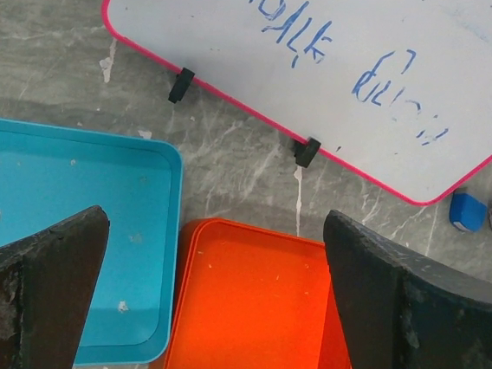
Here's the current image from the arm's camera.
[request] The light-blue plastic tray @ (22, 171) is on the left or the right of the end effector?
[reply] left
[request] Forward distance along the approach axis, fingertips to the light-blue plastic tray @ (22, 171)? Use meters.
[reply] 0.126
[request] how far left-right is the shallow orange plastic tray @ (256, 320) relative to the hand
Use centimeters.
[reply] 3.4 to the right
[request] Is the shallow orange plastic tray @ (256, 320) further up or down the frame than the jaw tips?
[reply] down
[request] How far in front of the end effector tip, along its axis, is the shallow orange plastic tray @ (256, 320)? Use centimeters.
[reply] 4.3
